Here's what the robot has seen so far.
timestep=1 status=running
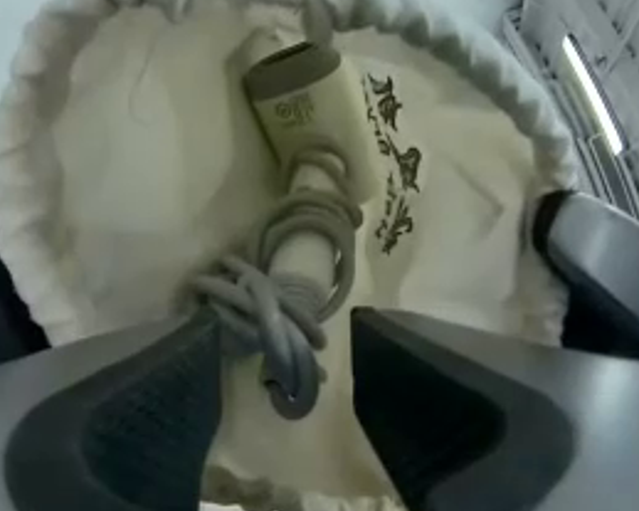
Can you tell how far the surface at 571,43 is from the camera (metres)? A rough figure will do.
2.6
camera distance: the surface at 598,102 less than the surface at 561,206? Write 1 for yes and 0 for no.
0
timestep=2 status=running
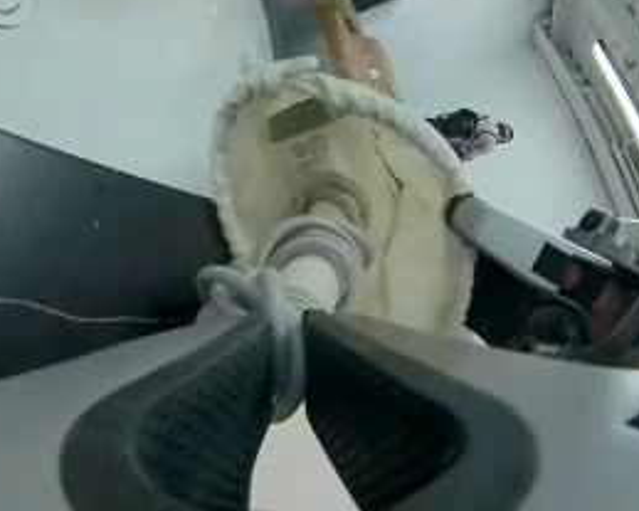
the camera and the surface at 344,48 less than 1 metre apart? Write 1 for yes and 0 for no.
0
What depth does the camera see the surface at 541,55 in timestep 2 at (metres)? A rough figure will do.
3.9
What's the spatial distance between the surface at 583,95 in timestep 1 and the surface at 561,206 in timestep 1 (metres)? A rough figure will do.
4.4
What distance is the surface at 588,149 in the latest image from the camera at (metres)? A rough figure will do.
3.7
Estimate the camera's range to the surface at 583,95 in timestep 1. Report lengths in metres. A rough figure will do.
3.2
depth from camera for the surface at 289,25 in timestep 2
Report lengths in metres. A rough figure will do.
0.4
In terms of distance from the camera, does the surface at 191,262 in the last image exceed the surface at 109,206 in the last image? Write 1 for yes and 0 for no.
1
